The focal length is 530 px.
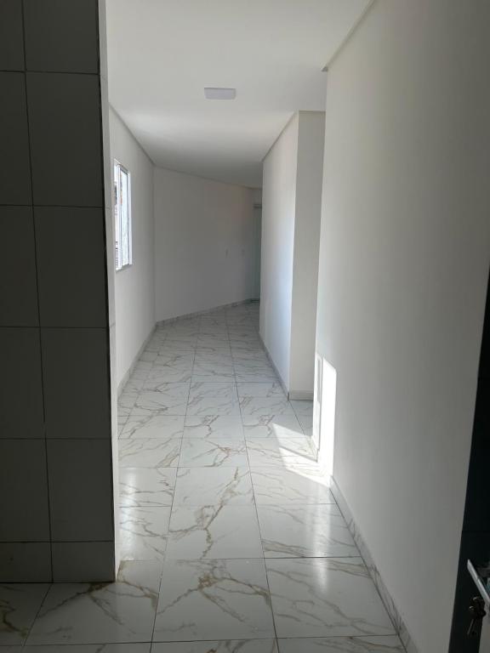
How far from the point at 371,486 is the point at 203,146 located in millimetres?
4704

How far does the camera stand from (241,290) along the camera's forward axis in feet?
36.1

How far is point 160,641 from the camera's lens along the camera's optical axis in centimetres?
192

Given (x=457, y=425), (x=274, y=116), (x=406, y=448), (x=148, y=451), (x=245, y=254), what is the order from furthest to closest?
(x=245, y=254), (x=274, y=116), (x=148, y=451), (x=406, y=448), (x=457, y=425)

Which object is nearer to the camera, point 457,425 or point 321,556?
point 457,425

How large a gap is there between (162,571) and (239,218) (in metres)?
8.92

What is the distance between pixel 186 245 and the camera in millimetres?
8844

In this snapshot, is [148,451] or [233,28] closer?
[233,28]

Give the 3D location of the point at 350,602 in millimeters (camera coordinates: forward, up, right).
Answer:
(2146, -1108, 422)

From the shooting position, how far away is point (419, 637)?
177cm

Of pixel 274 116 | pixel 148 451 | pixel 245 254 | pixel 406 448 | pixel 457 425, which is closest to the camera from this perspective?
pixel 457 425

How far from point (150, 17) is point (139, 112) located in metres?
1.98

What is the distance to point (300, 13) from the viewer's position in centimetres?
255

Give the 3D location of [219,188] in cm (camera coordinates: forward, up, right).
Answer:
(974, 252, -47)

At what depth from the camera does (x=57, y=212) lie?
2.00 metres

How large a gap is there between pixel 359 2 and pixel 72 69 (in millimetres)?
1364

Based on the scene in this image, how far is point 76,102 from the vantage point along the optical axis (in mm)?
1942

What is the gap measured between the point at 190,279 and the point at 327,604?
24.0 ft

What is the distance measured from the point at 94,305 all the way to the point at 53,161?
1.81ft

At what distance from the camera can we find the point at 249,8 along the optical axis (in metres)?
2.51

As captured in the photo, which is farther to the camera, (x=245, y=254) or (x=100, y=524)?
(x=245, y=254)

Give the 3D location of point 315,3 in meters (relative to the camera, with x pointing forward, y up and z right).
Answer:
(2.44, 1.48, 0.32)

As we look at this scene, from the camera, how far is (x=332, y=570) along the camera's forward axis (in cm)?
235
